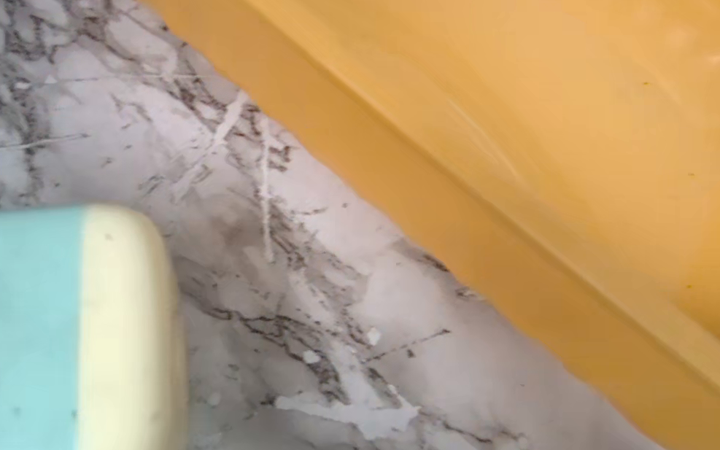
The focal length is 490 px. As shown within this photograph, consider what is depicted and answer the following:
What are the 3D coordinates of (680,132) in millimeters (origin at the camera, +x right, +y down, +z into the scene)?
(129, -34, 239)

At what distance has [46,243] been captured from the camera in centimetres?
8.2

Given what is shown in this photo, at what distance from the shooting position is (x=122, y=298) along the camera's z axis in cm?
8.3

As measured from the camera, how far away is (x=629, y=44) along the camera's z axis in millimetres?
252

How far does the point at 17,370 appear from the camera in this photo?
7.3 centimetres

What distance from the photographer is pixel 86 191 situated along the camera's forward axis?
6.53 inches

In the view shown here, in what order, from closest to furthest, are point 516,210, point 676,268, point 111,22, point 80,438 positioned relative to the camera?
point 80,438 → point 516,210 → point 111,22 → point 676,268

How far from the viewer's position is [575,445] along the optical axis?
0.592 ft

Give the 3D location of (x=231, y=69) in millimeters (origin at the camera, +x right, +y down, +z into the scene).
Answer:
(-46, -50, 170)

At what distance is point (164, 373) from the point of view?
0.08 metres

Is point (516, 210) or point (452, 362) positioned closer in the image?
point (516, 210)

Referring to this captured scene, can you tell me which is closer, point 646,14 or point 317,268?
point 317,268

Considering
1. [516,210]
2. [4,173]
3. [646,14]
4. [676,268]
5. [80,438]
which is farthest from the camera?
[646,14]

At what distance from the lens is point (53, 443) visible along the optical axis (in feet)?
0.23

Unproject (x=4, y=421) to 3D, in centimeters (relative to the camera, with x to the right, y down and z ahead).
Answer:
(-5.9, 3.0, 6.9)

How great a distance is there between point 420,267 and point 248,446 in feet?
0.28

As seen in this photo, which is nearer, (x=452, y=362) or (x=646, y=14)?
(x=452, y=362)

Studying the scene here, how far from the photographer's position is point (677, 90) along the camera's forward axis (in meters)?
0.25

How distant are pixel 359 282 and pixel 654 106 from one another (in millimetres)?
151

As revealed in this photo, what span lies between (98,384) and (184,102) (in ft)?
0.44

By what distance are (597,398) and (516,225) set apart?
9.0cm

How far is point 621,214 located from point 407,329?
99 millimetres

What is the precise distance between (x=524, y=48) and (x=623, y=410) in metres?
0.14
